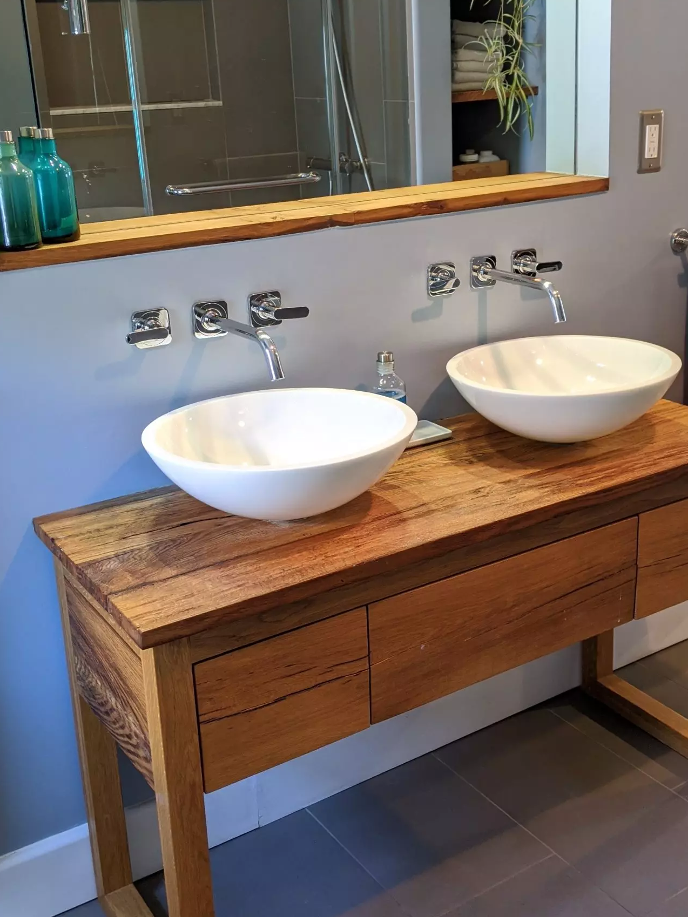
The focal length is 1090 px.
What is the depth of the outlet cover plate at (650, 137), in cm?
222.3
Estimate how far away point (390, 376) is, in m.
1.926
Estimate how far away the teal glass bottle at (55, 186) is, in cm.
164.6
